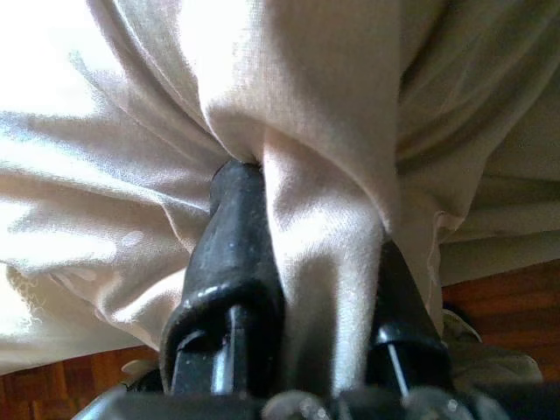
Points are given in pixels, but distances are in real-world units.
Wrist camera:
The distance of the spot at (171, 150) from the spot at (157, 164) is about 5 millimetres.
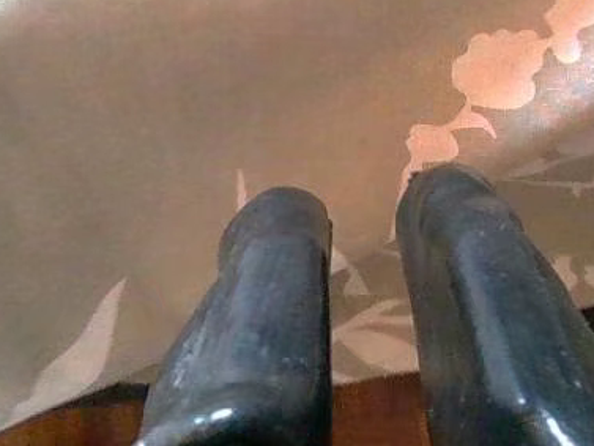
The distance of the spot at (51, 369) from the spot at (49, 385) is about 5 millimetres.
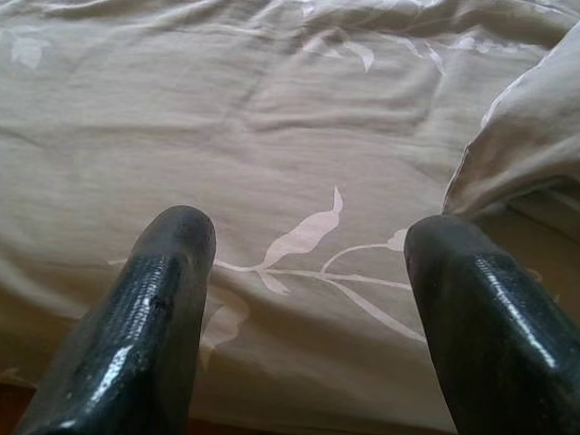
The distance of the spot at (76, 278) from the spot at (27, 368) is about 151 millimetres.
